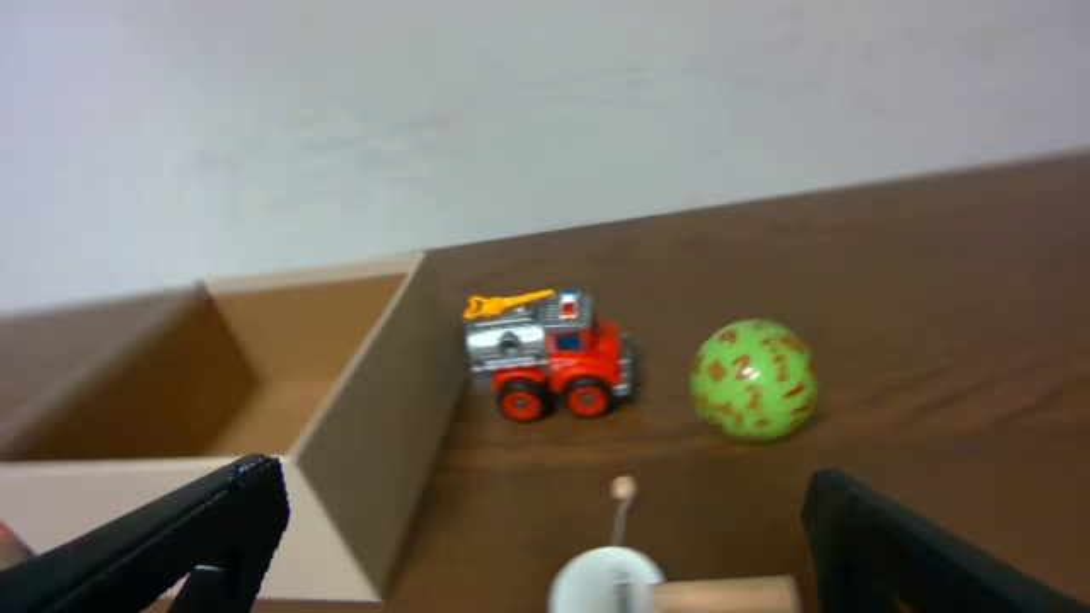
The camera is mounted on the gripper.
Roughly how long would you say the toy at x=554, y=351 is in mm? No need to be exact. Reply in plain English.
About 104 mm, I think.
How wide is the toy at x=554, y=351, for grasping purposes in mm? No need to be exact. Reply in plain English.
Roughly 67 mm.
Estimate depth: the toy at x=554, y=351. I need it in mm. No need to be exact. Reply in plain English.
Somewhere near 336 mm.
